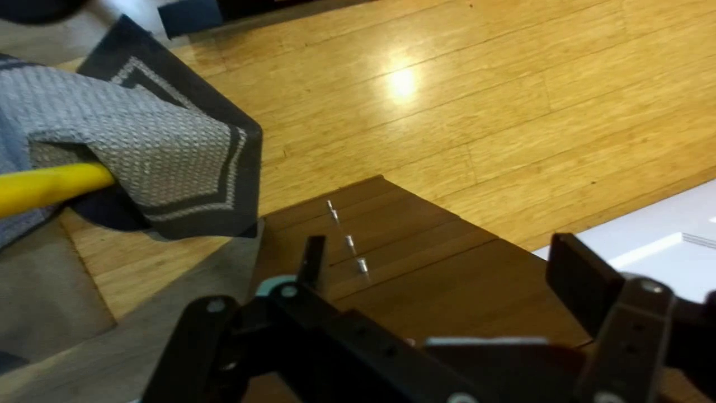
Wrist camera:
The front-to-back separation from pixel [455, 279] back to pixel [471, 140] is 0.8 metres.
The front-to-back separation from pixel [265, 89] back to pixel [620, 226] is 0.2 metres.
Pixel [509, 198] lies at roughly 1.3 metres from the camera.
The picture puts pixel [667, 93] at a depth of 1.3 metres.
